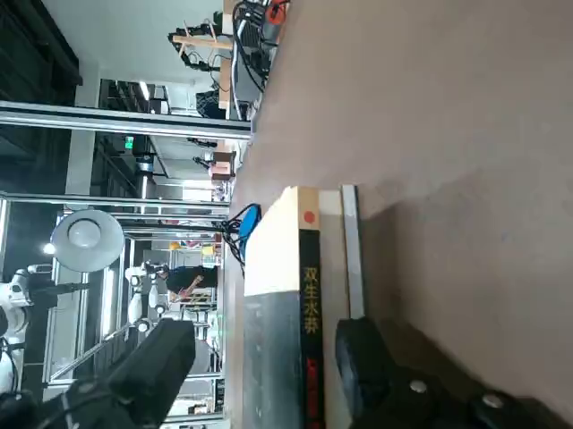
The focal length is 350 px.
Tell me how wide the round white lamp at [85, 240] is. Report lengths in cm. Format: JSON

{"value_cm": 11.3}

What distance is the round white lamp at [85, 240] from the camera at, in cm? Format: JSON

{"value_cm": 60.8}

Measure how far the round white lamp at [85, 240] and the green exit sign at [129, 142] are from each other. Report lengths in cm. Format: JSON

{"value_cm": 586.4}

